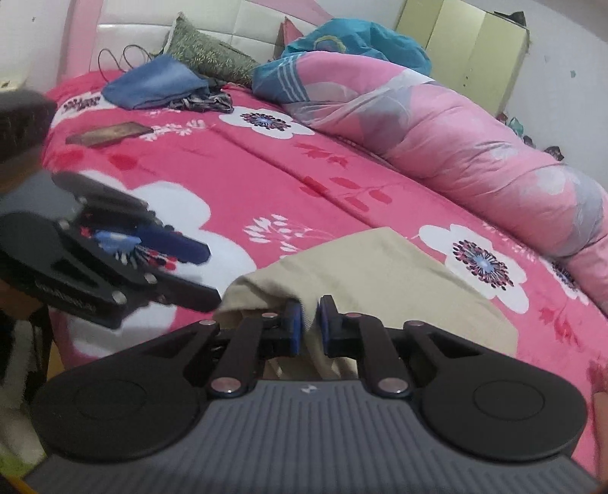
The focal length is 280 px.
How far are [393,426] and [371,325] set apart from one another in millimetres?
46

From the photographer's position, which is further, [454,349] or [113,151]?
[113,151]

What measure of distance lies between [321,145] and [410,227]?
32.6cm

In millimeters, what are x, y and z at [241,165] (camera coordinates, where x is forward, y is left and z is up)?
(450, 111, 113)

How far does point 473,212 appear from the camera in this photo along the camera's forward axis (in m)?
0.63

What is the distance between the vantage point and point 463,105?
0.63 m

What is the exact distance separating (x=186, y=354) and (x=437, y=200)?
646 mm

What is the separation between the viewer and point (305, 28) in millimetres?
1286

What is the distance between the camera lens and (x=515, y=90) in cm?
175.7

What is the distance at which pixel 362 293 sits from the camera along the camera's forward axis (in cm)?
19.5

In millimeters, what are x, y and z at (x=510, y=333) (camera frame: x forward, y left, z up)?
(219, -198, -98)

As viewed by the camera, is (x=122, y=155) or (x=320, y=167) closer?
(x=122, y=155)

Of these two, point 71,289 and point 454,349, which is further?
point 71,289

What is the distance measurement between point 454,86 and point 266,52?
1.48m

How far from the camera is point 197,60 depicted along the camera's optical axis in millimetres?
820

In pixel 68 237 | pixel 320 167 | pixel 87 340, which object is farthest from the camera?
pixel 320 167

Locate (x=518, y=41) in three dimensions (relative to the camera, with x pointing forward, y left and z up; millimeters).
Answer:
(1331, -1580, 1464)

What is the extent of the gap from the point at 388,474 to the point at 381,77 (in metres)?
0.79

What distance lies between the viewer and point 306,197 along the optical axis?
17.14 inches

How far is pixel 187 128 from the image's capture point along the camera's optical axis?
51.9cm

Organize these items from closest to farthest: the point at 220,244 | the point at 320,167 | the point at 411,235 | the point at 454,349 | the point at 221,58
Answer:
the point at 454,349
the point at 220,244
the point at 411,235
the point at 320,167
the point at 221,58

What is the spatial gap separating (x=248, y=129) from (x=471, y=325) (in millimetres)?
593

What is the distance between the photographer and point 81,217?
0.15 metres
